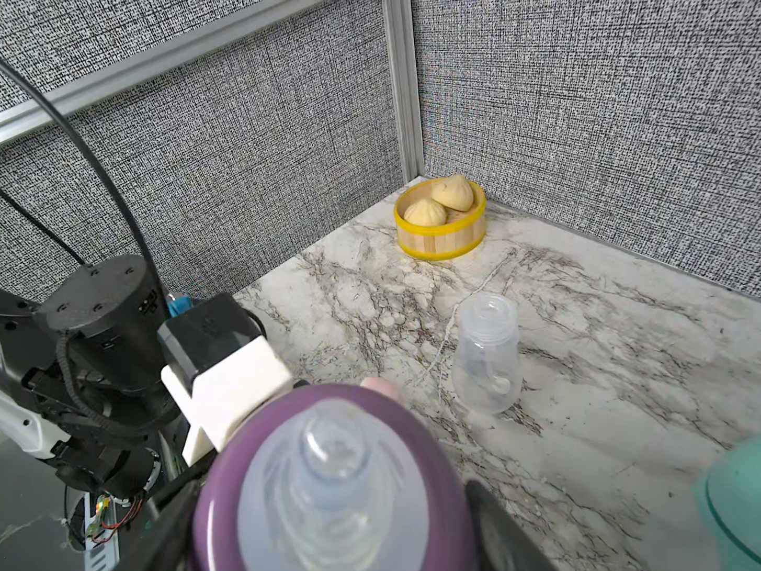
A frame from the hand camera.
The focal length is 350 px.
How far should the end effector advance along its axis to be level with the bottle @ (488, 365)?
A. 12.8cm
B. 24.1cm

B. 24.1cm

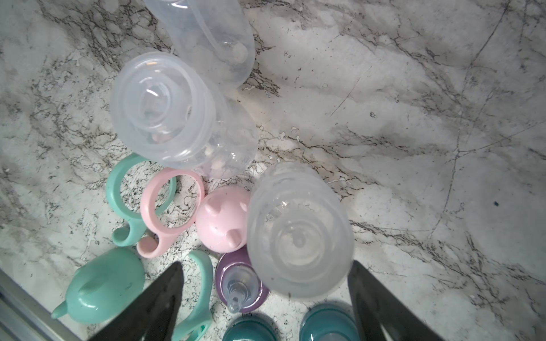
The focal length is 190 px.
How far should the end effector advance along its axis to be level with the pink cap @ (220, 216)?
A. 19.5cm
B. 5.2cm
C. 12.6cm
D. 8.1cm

D. 8.1cm

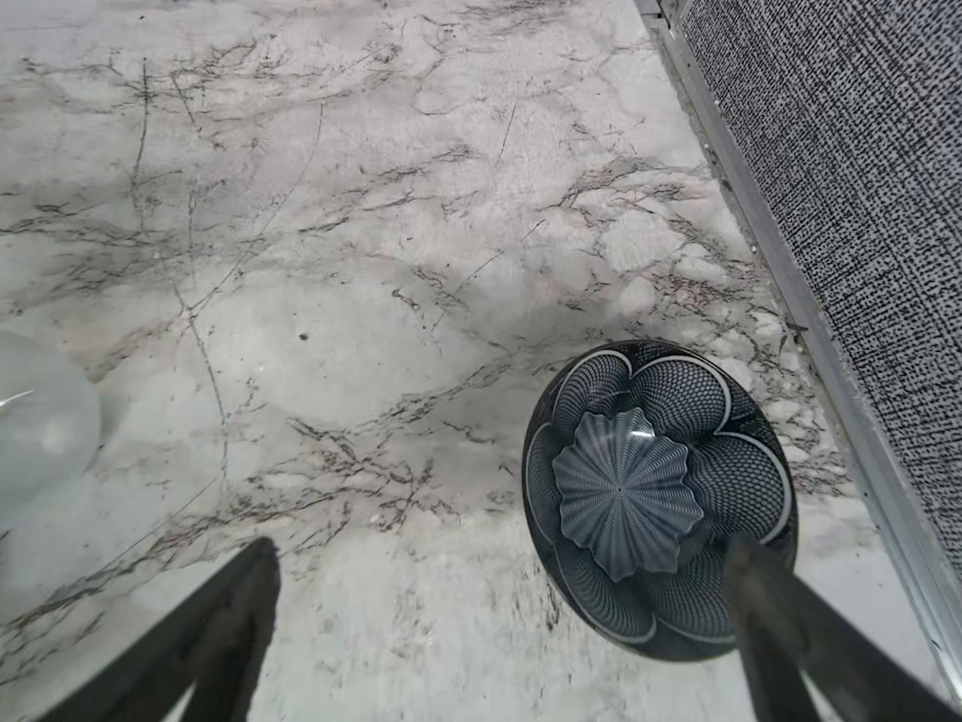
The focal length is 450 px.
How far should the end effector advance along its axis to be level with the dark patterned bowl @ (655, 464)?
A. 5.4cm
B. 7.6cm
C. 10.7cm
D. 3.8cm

C. 10.7cm

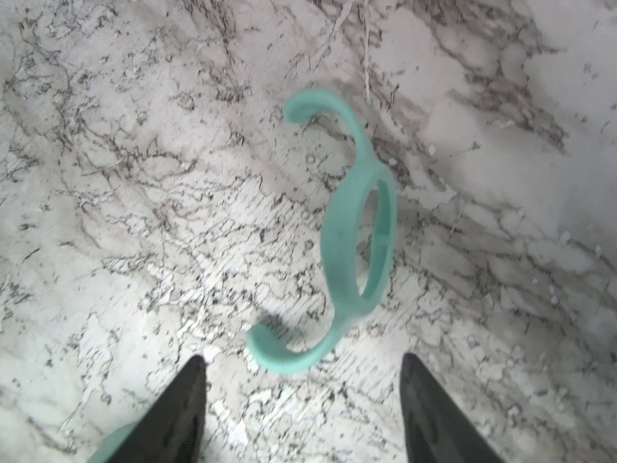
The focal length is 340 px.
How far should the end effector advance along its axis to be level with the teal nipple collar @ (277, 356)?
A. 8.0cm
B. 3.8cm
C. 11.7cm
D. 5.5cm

D. 5.5cm

